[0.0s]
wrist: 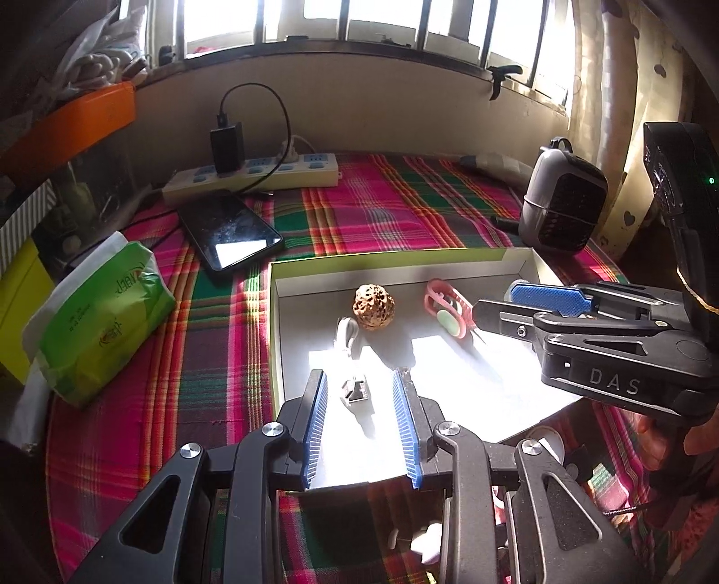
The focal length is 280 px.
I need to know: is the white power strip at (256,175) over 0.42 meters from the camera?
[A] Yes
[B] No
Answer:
[B]
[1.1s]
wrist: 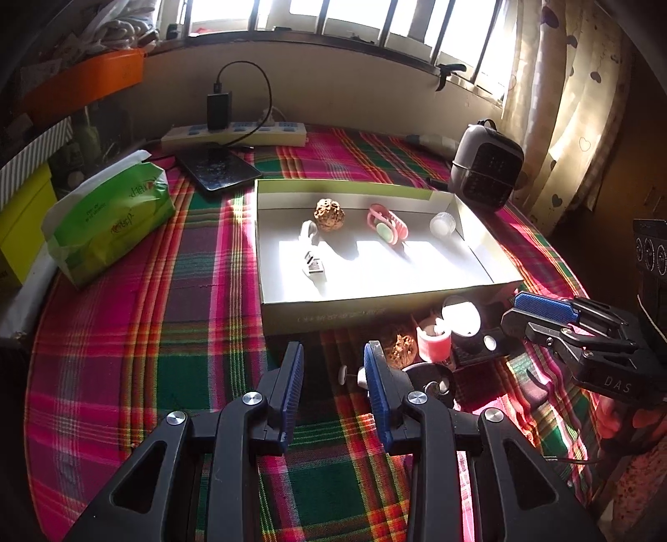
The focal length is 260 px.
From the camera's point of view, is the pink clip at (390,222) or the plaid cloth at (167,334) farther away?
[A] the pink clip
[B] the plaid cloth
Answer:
[A]
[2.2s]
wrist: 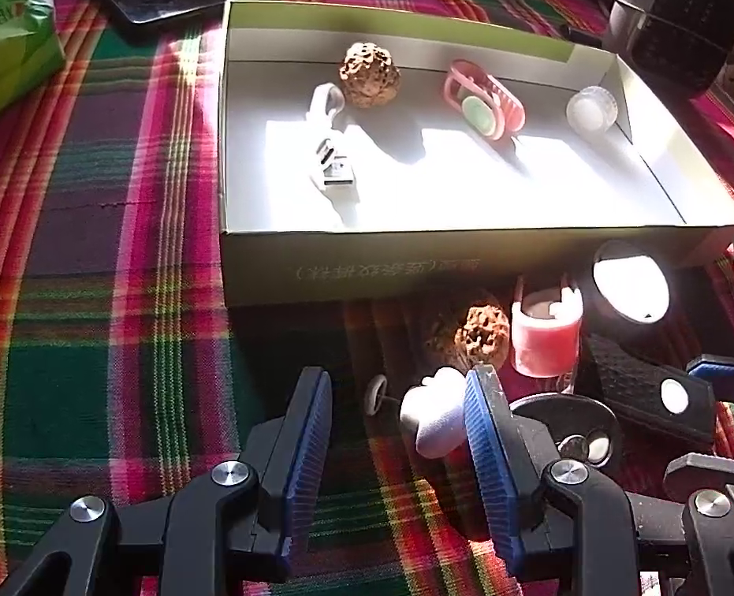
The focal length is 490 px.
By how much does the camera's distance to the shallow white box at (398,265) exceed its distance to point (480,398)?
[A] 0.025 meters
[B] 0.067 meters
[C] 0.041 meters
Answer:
[C]
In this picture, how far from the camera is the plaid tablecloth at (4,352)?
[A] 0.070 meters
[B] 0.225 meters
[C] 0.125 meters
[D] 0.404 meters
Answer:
[C]
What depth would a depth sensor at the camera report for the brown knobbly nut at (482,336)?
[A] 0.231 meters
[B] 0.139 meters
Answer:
[B]
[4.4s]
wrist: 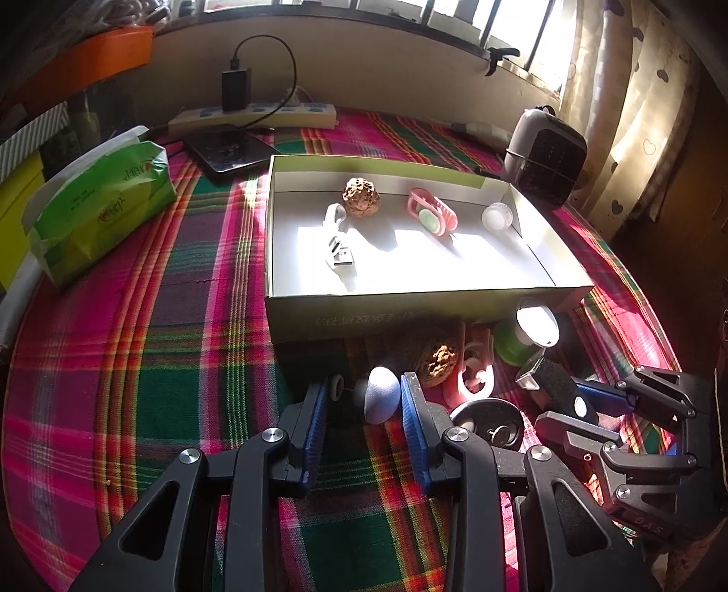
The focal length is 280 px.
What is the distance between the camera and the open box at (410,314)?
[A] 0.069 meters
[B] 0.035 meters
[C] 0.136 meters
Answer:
[C]
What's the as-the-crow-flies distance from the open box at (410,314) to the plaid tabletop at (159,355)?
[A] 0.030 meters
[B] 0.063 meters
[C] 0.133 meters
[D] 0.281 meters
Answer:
[C]
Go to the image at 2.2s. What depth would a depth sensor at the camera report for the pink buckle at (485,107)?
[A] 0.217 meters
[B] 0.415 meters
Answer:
[A]
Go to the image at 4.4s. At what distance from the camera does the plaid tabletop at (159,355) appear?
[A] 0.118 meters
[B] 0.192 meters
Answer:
[A]
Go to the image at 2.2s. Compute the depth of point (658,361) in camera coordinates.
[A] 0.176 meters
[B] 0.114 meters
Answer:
[A]
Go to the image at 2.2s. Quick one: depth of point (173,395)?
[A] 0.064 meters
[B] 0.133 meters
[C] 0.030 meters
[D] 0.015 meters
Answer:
[B]
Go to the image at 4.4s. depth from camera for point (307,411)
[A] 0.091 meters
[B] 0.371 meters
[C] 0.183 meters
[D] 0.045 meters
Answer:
[A]
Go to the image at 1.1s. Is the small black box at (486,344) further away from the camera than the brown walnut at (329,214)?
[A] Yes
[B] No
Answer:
[B]
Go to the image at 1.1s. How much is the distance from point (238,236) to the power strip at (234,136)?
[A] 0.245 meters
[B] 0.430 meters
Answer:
[A]
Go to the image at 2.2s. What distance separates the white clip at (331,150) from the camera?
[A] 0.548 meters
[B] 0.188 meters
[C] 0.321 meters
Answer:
[B]
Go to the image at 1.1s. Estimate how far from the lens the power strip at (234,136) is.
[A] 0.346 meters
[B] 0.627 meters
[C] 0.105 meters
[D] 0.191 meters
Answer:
[A]
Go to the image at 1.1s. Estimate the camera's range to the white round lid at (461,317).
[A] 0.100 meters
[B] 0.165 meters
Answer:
[B]
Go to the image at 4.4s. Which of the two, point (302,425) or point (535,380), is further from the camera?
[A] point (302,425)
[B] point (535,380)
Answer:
[B]
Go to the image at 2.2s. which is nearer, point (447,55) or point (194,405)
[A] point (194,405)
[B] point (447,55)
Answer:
[A]
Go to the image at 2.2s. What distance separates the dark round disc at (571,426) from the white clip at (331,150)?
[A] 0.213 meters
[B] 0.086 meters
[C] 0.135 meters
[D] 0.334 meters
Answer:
[C]
